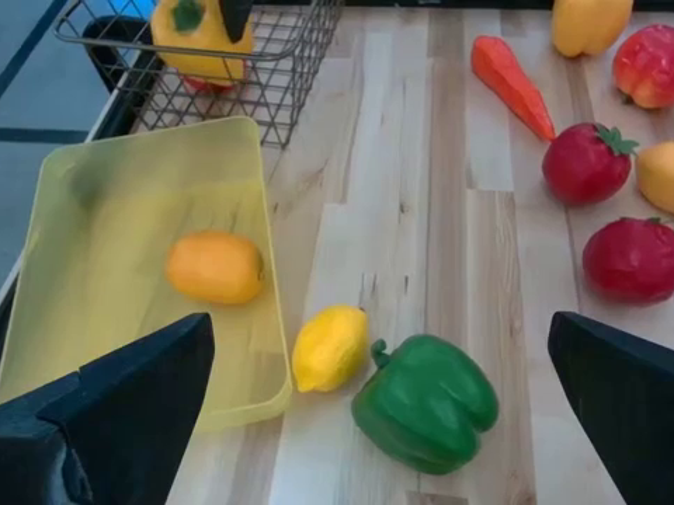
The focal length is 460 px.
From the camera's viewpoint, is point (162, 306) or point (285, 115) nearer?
point (162, 306)

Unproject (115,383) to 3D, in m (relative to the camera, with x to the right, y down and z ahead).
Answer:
(-0.035, 0.021, 0.071)

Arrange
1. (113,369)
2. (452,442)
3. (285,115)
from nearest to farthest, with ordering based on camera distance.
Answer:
(113,369) < (452,442) < (285,115)

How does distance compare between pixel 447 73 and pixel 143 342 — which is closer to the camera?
pixel 143 342

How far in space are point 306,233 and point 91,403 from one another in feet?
1.153

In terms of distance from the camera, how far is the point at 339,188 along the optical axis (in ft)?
1.440

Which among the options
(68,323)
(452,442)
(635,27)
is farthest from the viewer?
(635,27)

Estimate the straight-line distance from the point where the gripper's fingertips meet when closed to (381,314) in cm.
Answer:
26.1

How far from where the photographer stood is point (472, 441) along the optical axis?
0.264m

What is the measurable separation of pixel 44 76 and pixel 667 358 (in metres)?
2.423

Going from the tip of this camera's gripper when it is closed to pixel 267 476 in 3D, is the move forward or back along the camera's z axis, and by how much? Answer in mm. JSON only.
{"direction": "forward", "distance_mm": 201}

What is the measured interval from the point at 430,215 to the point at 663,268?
18.1cm

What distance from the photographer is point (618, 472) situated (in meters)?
0.084

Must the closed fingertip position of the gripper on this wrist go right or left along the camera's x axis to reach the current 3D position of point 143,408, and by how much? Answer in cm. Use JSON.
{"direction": "left", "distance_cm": 4.4}

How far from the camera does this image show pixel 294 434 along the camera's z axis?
32.4 centimetres

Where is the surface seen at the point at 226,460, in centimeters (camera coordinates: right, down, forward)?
(-7.7, 14.6, 31.7)

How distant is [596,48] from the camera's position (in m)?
0.494

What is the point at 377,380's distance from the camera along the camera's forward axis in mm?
277

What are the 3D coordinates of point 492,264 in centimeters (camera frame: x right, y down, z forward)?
(13.1, 1.0, 38.5)

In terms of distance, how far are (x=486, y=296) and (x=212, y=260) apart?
21.9cm

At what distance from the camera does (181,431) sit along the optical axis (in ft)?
0.298

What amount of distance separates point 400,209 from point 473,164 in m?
0.090

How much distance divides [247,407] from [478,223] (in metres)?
0.255

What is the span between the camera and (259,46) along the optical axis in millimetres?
561

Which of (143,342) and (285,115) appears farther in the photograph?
(285,115)

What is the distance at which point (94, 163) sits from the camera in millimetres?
409

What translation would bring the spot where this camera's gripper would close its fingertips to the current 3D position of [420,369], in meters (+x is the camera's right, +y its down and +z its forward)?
(0.039, 0.050, 0.163)
